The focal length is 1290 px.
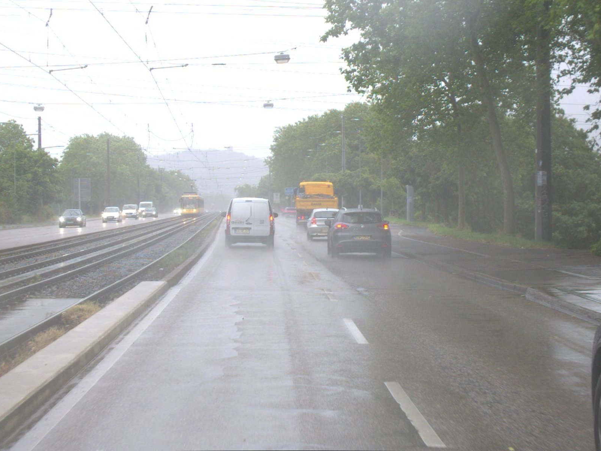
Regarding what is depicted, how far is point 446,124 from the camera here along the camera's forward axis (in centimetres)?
5890

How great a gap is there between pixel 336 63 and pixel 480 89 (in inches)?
421

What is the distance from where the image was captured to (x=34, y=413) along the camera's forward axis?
904cm

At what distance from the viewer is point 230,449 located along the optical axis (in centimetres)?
809

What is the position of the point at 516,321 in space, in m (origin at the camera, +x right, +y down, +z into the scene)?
(2.86, 1.26, 17.10)

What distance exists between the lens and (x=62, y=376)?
1063cm

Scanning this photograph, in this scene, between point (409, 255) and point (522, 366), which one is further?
point (409, 255)

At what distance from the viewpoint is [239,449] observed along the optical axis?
319 inches

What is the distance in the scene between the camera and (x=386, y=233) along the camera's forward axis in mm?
35920

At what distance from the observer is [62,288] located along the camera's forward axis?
2539 cm

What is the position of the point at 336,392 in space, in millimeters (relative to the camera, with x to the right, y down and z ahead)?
(294, 1358, 10515)

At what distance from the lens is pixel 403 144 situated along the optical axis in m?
52.7

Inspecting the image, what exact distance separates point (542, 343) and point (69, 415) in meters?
6.50

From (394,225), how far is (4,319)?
17.9 meters

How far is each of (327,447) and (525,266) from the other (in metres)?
21.1

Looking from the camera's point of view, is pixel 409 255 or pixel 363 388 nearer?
pixel 363 388

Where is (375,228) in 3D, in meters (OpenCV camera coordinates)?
(2.08, 0.08, 35.89)

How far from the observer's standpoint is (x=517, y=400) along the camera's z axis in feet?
33.6

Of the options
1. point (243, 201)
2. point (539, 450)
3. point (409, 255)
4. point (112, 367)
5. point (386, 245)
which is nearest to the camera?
point (539, 450)

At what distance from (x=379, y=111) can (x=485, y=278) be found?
30439 mm

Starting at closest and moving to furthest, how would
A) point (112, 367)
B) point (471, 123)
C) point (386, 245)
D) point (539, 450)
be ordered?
point (539, 450) → point (112, 367) → point (386, 245) → point (471, 123)

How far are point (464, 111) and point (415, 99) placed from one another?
2.67 m

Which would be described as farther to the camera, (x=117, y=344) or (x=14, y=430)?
(x=117, y=344)
